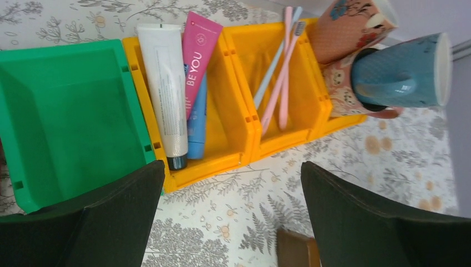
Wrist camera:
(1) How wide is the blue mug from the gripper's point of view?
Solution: 7.4 centimetres
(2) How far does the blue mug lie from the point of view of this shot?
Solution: 25.9 centimetres
